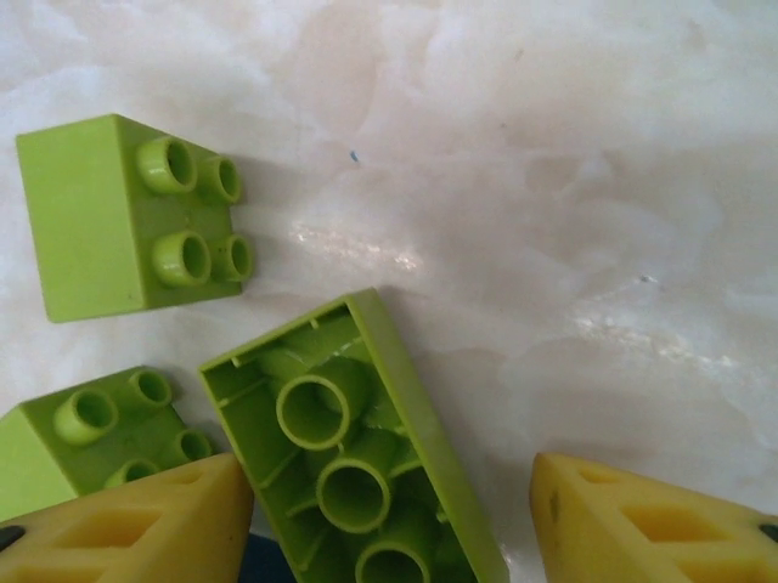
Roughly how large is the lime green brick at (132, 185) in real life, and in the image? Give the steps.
Actual span ≈ 3.1 cm
Opposite edges: (120, 116), (154, 308)
Apparent span = √((154 - 120)² + (308 - 116)²) = 195 px
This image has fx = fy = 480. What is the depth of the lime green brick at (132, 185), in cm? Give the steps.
Distance = focal length · actual span / apparent span = 480 · 3.1 / 195 = 7.6 cm
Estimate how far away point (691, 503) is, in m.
0.069
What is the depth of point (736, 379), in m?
0.089
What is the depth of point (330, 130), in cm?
9.9
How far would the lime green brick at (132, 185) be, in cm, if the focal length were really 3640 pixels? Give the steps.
Distance = focal length · actual span / apparent span = 3640 · 3.1 / 195 = 57.9 cm
